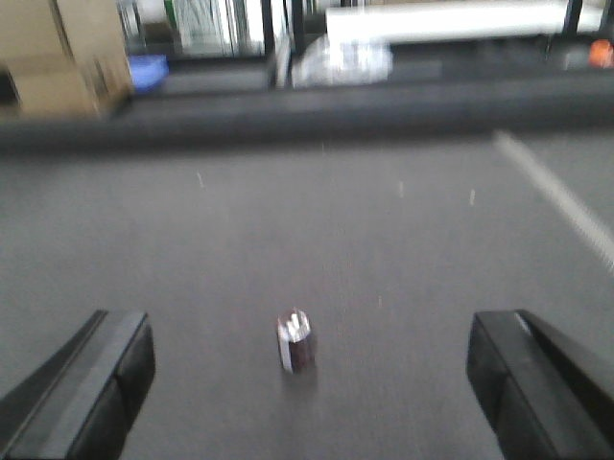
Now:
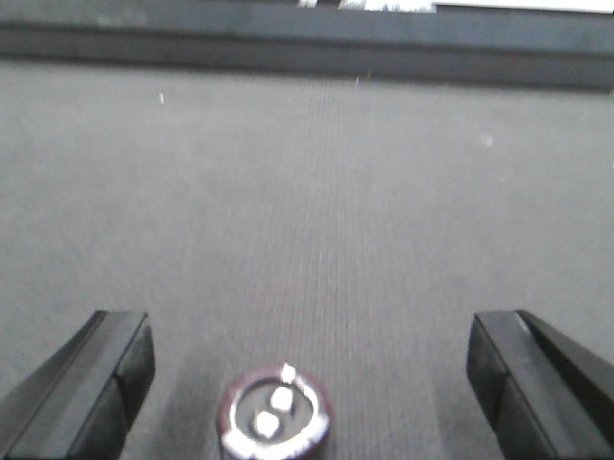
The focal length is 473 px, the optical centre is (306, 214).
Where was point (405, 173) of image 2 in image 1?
[343, 216]
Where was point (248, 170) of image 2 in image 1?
[260, 223]
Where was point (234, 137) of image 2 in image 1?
[249, 202]
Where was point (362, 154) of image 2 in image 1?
[321, 206]
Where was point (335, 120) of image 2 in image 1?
[307, 182]
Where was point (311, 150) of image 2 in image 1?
[293, 207]
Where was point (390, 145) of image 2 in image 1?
[338, 197]
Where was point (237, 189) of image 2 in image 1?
[255, 236]
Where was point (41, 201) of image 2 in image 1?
[162, 253]
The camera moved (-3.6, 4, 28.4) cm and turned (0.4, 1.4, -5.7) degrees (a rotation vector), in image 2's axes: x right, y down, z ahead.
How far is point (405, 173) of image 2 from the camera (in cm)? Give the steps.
Same point in image 1: (343, 216)
Lens distortion: small
Corrected for the turn = (343, 216) rotated by (-0.4, -1.4, 5.7) degrees = (331, 222)
Shift in x = 331 - 405 = -74 px
Pixels from centre = 331 - 306 = 25 px
Depth = (focal length * move right - pixels from centre * move ahead) / shift = (473 * (-3.6) - 25 * 28.4) / (-74) = (-1702.8 - 710) / (-74) = -2412.8 / (-74) = 32.6 cm
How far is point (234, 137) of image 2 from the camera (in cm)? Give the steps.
Same point in image 1: (249, 202)
Lens distortion: small
Corrected for the turn = (249, 202) rotated by (-0.4, -1.4, 5.7) degrees = (239, 199)
Shift in y = 199 - 137 = 62 px
Pixels from centre = 199 - 214 = -15 px
Depth = (focal length * move down - pixels from centre * move ahead) / shift = (473 * 4 - (-15) * 28.4) / 62 = (1892 - (-426)) / 62 = 2318 / 62 = 37.4 cm
